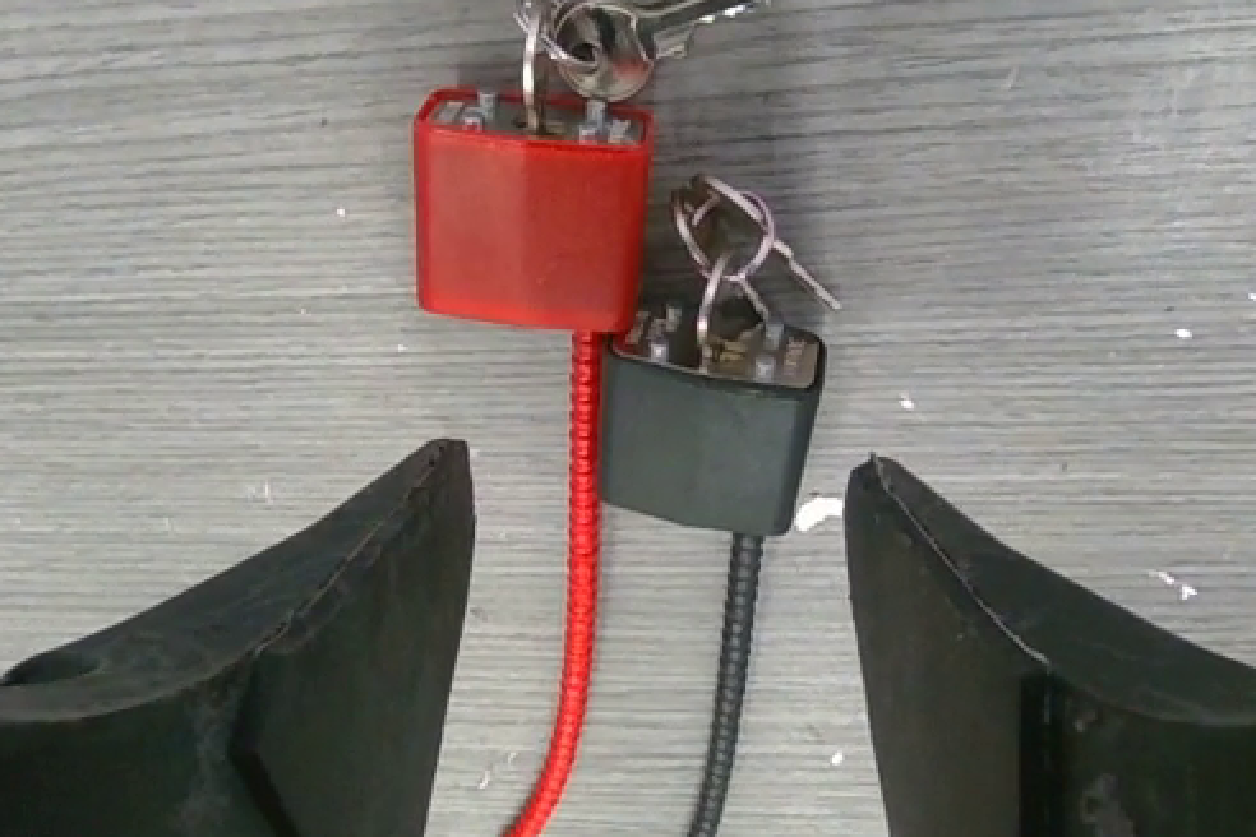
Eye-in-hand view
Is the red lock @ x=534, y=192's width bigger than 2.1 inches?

No

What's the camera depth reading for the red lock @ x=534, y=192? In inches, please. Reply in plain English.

Approximately 5.9 inches.

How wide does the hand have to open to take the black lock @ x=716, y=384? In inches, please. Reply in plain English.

About 1.3 inches, judging by the image.

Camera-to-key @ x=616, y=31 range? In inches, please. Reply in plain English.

It's roughly 6.1 inches from the lens.

